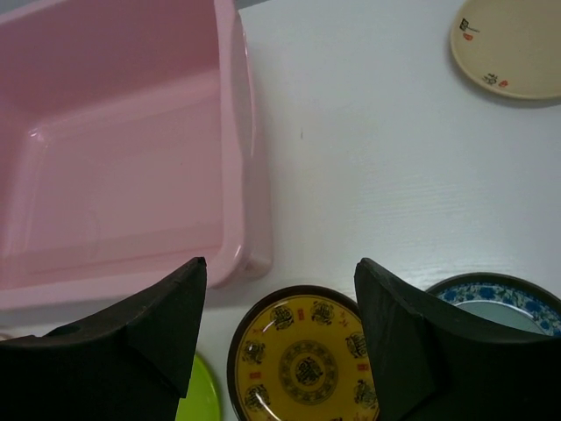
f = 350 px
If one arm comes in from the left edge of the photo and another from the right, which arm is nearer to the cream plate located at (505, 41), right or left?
right
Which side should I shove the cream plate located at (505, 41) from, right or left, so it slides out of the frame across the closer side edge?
left
